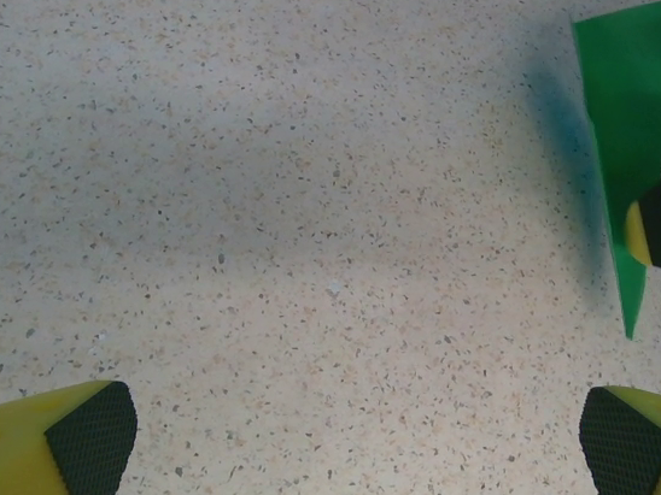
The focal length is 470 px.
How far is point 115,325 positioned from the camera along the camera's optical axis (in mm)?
239

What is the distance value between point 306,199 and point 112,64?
138 mm

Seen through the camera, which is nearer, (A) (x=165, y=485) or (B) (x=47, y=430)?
(B) (x=47, y=430)

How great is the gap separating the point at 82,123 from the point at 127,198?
0.05 m

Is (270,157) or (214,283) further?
(270,157)

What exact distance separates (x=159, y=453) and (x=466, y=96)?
28.5cm

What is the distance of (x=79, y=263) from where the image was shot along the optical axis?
0.797 feet

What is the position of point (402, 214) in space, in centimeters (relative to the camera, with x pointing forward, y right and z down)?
(28.7, 4.4, -2.0)

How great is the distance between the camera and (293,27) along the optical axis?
1.006ft

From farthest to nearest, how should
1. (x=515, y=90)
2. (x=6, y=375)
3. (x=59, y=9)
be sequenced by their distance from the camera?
(x=515, y=90)
(x=59, y=9)
(x=6, y=375)

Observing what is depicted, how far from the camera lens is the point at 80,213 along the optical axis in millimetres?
249

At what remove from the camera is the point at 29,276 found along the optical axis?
9.31 inches

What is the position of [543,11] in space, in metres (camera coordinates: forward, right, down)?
(0.360, 0.170, -0.189)

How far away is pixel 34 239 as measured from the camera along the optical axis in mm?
241

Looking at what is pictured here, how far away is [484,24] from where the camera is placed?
343mm

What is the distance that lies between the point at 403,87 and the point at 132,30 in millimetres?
173

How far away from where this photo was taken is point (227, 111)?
28.1cm
